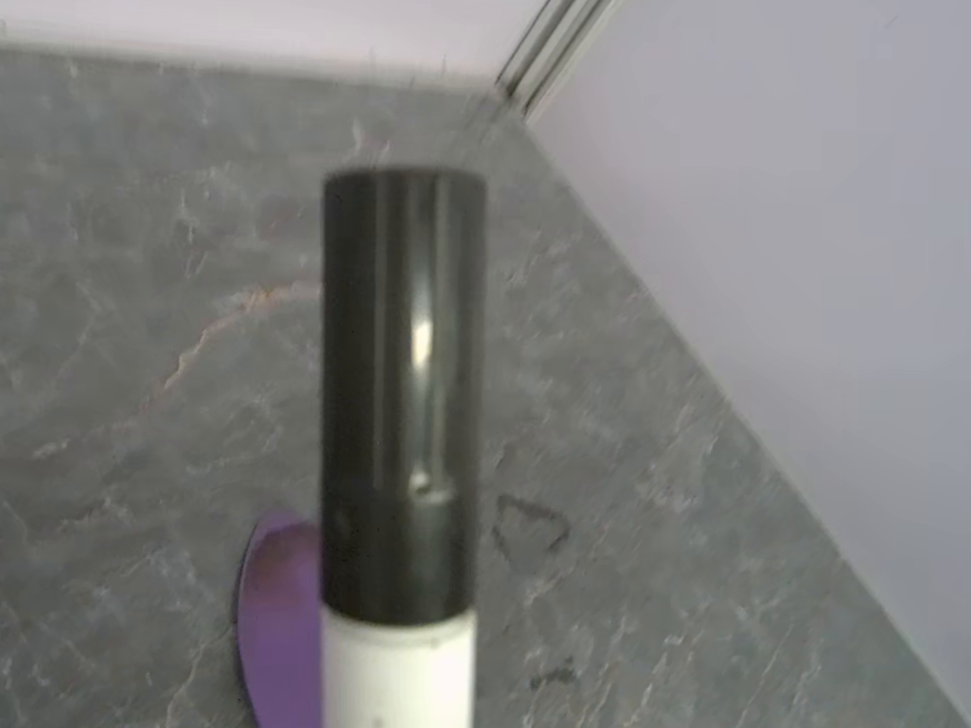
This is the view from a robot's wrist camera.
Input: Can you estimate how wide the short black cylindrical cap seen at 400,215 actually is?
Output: 0.5 inches.
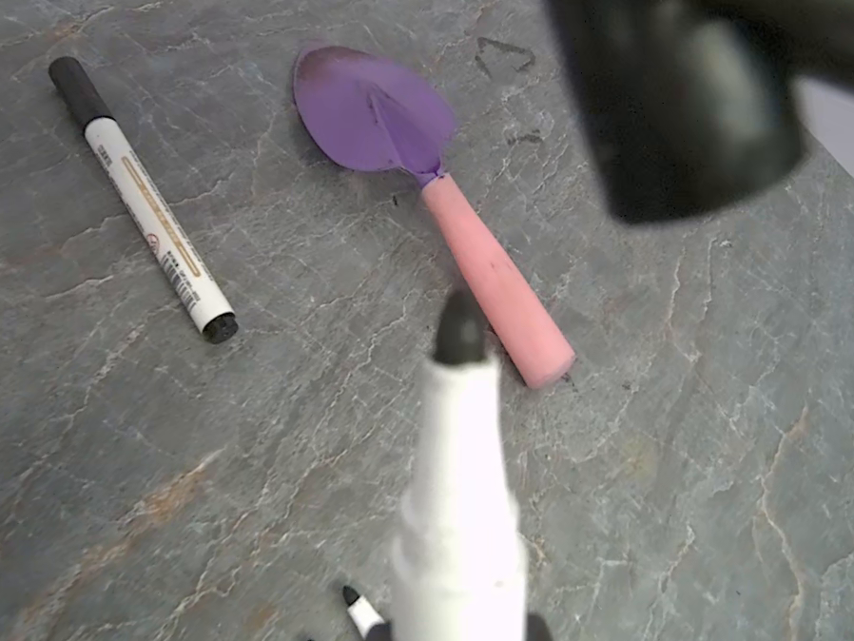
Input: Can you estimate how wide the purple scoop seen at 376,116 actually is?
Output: 3.2 inches.
